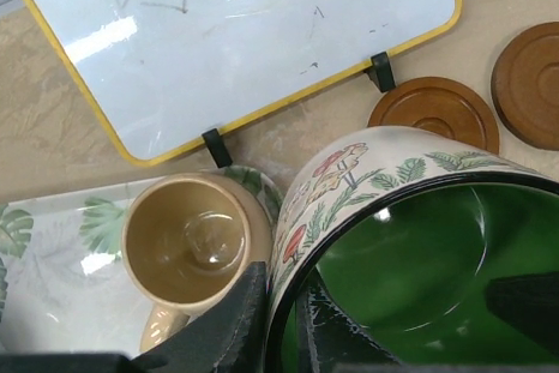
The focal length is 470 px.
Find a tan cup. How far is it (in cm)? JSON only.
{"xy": [196, 230], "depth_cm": 37.3}
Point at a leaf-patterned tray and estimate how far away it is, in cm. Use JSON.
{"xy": [32, 269], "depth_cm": 38.9}
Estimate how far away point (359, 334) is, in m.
0.088
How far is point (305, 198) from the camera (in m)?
0.150
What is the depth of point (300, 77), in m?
0.372
